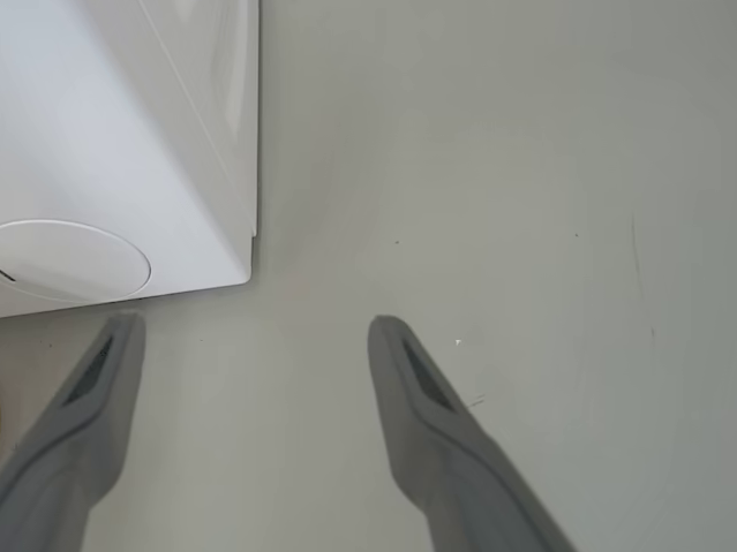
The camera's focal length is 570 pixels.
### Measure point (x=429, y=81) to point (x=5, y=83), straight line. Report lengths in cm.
32

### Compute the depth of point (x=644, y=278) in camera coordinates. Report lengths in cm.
35

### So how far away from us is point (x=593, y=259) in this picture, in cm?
36

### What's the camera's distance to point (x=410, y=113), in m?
0.43

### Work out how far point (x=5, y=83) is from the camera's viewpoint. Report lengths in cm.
19

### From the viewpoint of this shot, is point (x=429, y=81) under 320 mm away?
no

